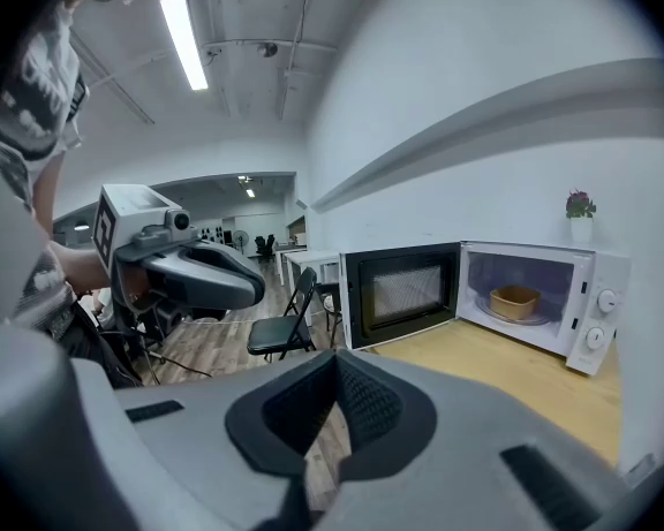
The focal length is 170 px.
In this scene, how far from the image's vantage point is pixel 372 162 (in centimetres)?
109.6

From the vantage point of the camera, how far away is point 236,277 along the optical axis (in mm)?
128

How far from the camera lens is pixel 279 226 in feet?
15.83

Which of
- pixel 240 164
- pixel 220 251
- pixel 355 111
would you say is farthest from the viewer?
pixel 240 164

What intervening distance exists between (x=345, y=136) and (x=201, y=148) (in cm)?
265.6

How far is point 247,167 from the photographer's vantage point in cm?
255.6

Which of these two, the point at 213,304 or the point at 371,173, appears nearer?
the point at 213,304

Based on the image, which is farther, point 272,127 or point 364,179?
point 272,127

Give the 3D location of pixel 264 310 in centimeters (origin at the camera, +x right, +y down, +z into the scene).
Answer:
(-97.8, 65.1, 239.6)

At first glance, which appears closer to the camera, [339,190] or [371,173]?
[371,173]

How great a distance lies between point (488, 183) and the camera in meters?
0.54

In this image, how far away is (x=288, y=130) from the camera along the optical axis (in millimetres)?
2635

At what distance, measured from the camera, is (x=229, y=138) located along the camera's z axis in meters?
2.36

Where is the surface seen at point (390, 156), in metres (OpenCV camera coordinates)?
(0.370, -0.701, 0.975)

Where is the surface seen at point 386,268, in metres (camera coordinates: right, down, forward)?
(0.127, 0.008, 0.393)

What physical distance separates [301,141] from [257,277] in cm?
347.3

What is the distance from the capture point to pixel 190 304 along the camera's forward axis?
0.369 feet

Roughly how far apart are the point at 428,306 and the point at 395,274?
0.16 metres

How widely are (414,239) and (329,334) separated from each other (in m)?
1.27

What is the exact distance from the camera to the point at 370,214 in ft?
4.85

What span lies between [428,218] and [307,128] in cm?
280.8

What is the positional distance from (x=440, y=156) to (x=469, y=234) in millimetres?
438

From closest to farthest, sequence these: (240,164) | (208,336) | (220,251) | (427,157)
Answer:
(220,251) < (427,157) < (208,336) < (240,164)
